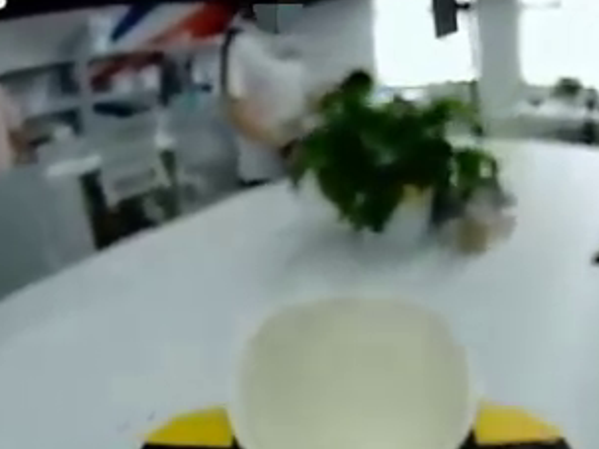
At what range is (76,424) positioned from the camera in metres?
0.418

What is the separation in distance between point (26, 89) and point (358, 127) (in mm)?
4764

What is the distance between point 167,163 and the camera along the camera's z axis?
286.4 cm

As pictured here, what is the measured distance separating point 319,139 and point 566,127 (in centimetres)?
277.6

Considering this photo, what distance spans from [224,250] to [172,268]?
0.119 meters

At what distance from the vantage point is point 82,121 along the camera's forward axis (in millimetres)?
4462

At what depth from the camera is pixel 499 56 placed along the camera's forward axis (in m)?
4.747

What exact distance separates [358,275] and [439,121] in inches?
11.78

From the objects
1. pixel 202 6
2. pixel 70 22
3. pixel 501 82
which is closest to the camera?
pixel 70 22

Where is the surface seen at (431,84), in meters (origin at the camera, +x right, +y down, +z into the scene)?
(1.804, -1.955, 5.415)

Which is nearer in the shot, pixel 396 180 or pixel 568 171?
pixel 396 180

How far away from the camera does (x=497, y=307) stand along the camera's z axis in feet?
1.800

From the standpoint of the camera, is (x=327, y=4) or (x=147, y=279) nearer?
(x=147, y=279)

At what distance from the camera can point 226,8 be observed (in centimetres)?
574.1

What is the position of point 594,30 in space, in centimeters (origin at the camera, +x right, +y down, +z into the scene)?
(354.2, -242.3, 383.9)

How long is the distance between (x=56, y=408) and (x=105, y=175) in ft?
7.861

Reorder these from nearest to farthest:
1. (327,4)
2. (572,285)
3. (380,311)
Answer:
(380,311) < (572,285) < (327,4)

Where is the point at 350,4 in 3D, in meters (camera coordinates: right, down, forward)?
(0.718, -3.341, 5.778)

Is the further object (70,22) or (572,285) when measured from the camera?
(70,22)

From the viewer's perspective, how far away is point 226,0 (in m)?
5.703

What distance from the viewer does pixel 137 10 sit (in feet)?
15.714

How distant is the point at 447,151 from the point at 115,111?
196.25 inches

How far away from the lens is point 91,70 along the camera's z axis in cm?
447.6
